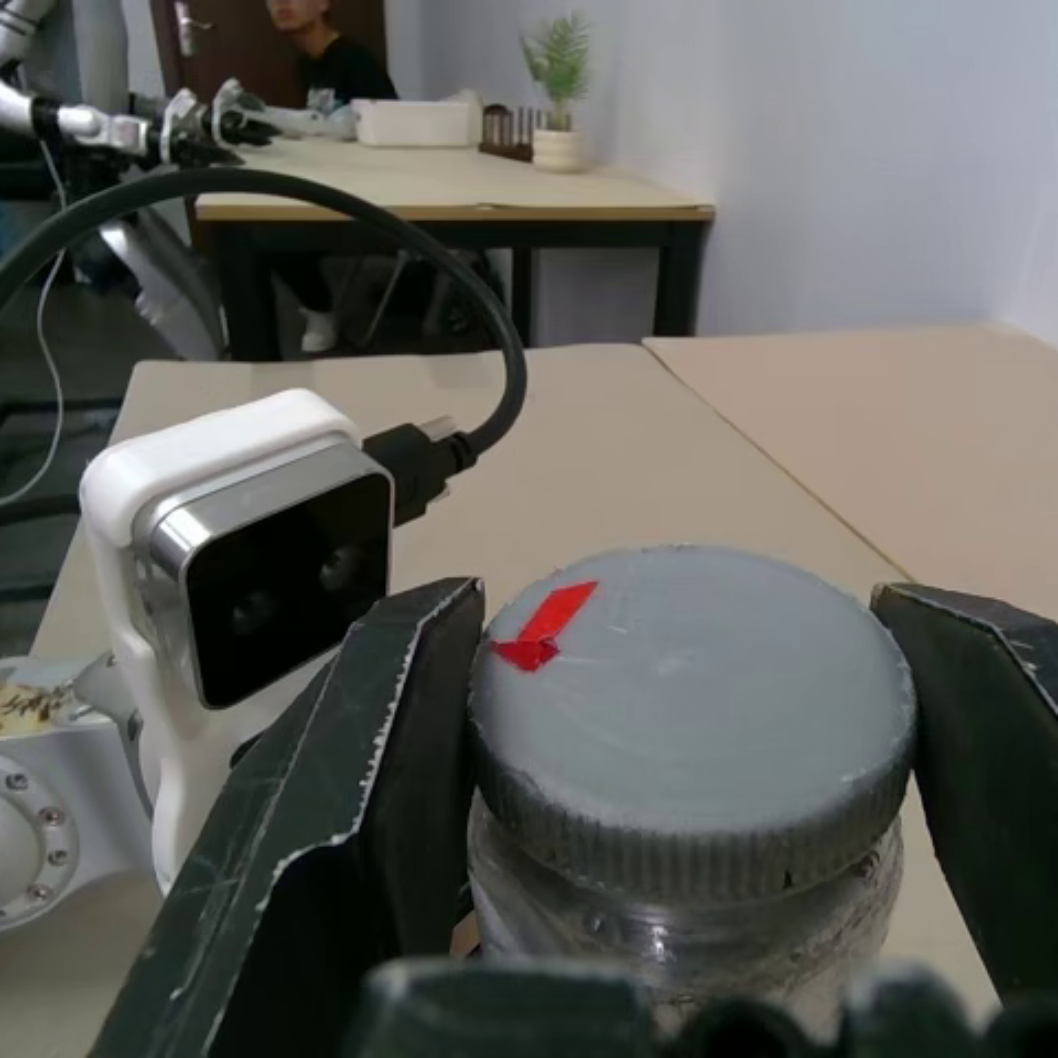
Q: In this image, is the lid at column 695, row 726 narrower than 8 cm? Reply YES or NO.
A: YES.
